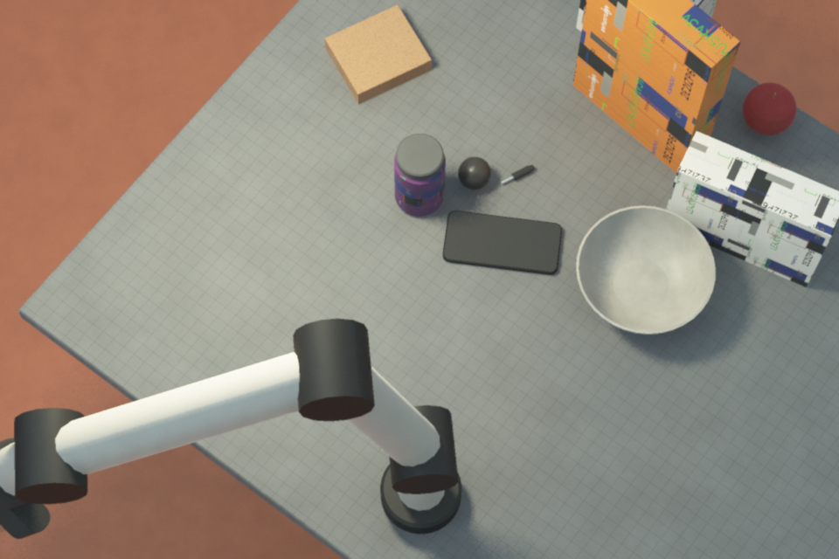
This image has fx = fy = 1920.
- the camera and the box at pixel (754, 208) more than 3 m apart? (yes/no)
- No
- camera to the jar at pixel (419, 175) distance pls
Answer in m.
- About 2.36 m
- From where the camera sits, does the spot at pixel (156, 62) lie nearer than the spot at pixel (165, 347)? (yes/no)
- No
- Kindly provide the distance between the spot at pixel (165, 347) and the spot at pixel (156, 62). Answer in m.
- About 1.20 m
